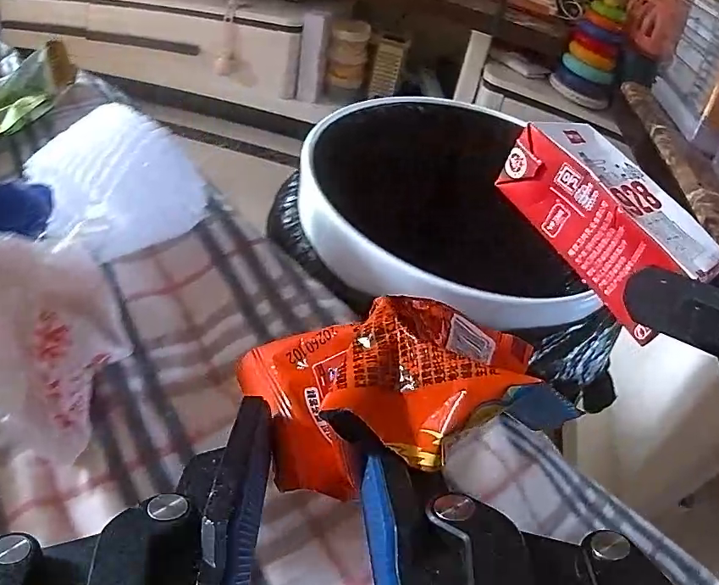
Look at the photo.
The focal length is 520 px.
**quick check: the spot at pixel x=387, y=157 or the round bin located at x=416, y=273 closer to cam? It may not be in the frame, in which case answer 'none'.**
The round bin located at x=416, y=273.

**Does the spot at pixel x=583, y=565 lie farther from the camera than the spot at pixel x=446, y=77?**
No.

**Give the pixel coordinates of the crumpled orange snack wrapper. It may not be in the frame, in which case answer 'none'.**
x=393, y=380

